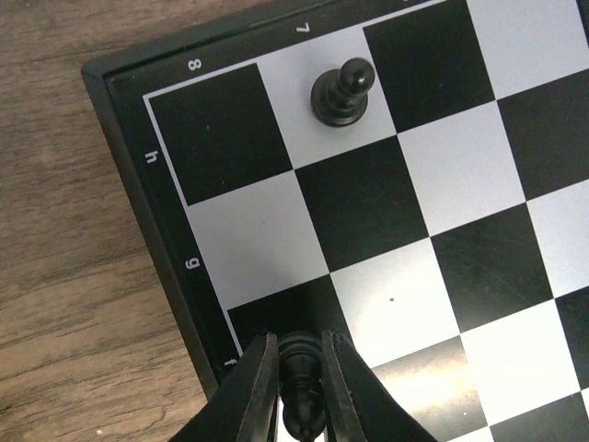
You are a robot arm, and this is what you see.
Q: Camera-to-pixel x=479, y=152 range?
(1) 11 centimetres (2) 20 centimetres
A: 1
Q: Quick one: depth of pixel x=319, y=245?
(1) 6 centimetres (2) 10 centimetres (3) 3 centimetres (4) 19 centimetres
A: 2
Q: Tell me the distance between the camera and pixel x=306, y=240.
(1) 29 centimetres (2) 10 centimetres (3) 17 centimetres (4) 6 centimetres
A: 2
Q: Along the viewing direction, how far away is pixel x=532, y=368?
(1) 6 centimetres (2) 11 centimetres
A: 2
Q: Can you tell how far pixel x=141, y=183 is from the camera?
(1) 10 centimetres (2) 16 centimetres (3) 6 centimetres
A: 1
Q: In three-dimensional space, how far apart are pixel x=532, y=368 and pixel x=93, y=100?
(1) 15 centimetres (2) 2 centimetres (3) 8 centimetres (4) 4 centimetres
A: 1
Q: What's the camera depth reading for pixel x=93, y=100?
(1) 10 centimetres (2) 33 centimetres (3) 18 centimetres (4) 5 centimetres
A: 1
